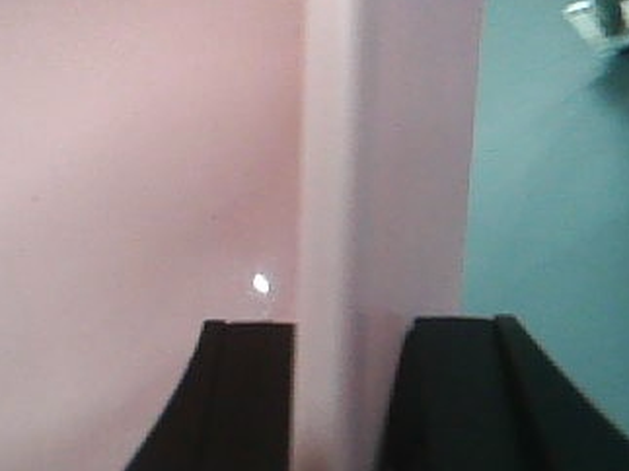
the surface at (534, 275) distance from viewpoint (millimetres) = 1288
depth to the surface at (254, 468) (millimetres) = 87
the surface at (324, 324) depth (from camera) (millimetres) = 94
